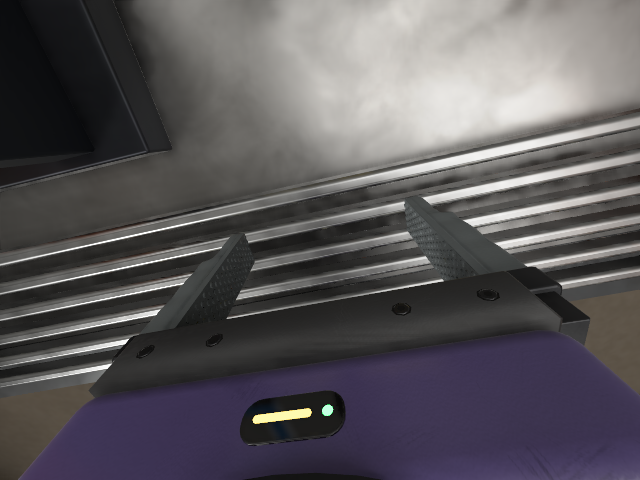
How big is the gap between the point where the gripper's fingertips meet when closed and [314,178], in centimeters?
9.4

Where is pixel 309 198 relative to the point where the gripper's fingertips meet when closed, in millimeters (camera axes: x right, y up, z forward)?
(-13, 30, 46)

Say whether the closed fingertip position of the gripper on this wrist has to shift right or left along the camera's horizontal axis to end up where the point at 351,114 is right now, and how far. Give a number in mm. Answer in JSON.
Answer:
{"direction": "right", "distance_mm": 25}

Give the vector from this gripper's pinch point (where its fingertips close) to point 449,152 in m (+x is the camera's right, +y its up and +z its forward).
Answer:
(0.105, 0.068, 0.037)

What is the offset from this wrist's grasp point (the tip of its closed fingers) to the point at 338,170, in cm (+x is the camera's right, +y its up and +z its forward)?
(1.4, 6.2, 7.3)

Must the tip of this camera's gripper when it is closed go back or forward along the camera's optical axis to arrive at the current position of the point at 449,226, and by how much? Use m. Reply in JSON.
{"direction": "back", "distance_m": 0.063}

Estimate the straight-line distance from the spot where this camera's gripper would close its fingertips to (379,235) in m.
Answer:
0.079

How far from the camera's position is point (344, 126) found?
0.799ft

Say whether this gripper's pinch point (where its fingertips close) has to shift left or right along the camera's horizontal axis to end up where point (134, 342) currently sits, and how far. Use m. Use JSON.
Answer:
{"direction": "left", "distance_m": 0.059}

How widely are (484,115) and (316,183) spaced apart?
165mm

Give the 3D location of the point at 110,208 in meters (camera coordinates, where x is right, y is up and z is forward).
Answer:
(-0.215, 0.032, 0.273)

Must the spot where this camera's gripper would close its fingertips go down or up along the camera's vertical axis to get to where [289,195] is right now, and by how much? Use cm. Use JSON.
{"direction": "up", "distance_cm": 3.3}

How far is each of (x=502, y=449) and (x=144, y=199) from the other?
31.7cm

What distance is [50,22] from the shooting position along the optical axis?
182 mm

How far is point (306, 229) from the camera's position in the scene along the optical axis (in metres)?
0.241

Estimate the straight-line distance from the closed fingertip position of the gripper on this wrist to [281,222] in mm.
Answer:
72

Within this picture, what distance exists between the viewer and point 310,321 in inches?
2.76

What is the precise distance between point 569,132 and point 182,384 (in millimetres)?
298

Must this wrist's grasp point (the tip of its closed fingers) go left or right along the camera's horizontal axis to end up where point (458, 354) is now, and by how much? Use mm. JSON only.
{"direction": "right", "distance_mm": 23}

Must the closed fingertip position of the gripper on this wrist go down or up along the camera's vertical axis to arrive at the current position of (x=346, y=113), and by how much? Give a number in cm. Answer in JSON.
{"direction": "up", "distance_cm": 10.8}
